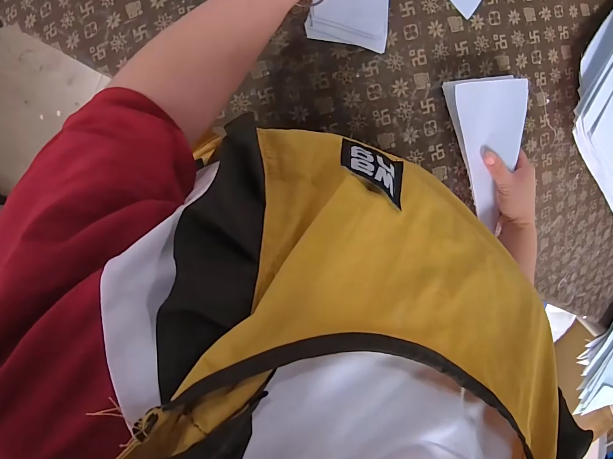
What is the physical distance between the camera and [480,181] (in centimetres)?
43.8

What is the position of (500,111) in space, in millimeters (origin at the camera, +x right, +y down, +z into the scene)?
(245, -143, 395)

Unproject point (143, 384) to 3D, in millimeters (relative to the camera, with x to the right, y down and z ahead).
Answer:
(-57, 56, 110)

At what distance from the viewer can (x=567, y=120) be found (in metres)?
0.454

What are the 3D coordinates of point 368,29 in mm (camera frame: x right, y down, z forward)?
(72, -233, 377)

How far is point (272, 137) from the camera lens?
215mm

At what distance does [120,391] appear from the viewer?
10.5cm

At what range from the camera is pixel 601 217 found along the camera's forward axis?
55.3cm

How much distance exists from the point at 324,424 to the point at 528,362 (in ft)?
0.480

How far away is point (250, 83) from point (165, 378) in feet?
1.252

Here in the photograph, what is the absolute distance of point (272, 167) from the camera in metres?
0.195

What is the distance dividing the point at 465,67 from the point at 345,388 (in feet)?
1.441

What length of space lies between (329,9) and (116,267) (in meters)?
0.353

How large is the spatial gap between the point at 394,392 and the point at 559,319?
1.840 metres

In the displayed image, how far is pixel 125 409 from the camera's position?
0.336ft

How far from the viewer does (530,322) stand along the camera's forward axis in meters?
0.212

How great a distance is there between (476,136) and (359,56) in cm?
17.9

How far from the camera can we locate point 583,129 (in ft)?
1.365
